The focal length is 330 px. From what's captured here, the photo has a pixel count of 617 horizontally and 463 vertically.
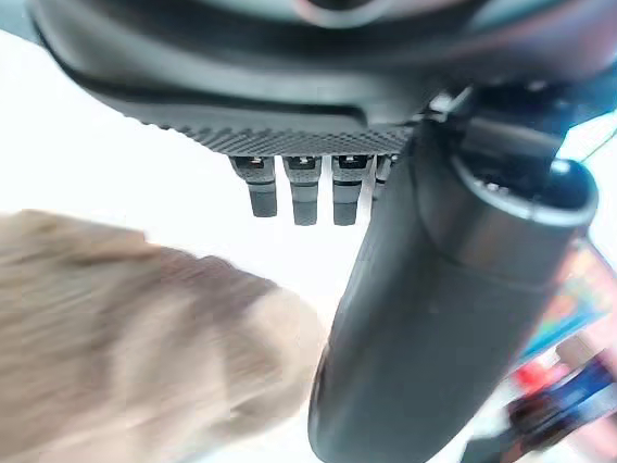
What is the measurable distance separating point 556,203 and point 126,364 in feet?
0.439

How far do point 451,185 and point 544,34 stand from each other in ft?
0.072

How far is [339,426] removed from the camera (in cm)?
7.8

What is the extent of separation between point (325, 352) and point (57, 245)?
11.6 cm

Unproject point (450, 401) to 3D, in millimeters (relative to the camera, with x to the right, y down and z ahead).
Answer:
(30, 35, 67)

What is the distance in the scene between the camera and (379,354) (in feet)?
0.212

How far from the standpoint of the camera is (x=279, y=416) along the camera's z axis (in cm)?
15.2

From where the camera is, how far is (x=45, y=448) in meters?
0.098

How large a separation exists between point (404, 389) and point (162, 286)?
111 millimetres

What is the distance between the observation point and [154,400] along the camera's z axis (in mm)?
117

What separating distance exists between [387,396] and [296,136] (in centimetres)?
5.8

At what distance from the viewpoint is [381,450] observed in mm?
79

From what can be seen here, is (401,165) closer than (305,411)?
Yes

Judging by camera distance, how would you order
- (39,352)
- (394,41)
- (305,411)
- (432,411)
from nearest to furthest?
(394,41)
(432,411)
(39,352)
(305,411)

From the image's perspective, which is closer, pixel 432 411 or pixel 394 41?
pixel 394 41

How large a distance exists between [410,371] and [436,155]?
0.135ft

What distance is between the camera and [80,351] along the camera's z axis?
0.376 feet

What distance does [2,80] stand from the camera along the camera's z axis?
15.3cm

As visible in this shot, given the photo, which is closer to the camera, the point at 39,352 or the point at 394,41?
the point at 394,41

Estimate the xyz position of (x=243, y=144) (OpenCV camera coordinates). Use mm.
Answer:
(-14, -20, 75)

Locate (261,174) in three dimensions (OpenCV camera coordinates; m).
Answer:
(-0.018, -0.023, 0.133)

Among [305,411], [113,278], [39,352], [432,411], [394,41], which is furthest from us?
[305,411]

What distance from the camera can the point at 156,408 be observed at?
0.116 m
